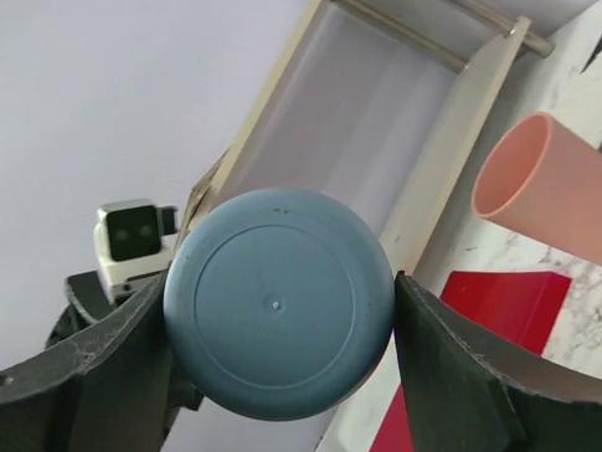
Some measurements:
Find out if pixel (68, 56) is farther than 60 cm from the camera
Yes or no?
Yes
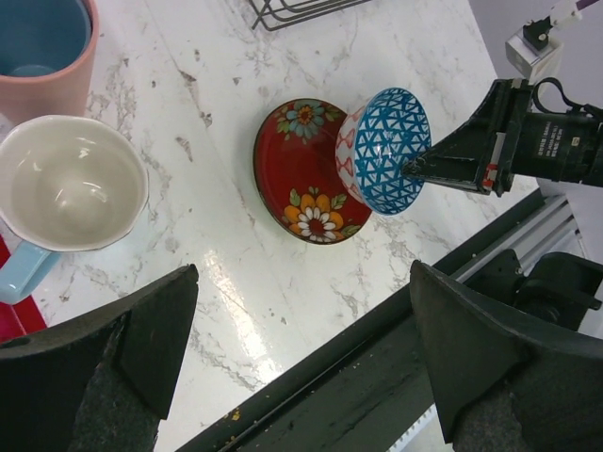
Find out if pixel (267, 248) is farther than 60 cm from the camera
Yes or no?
No
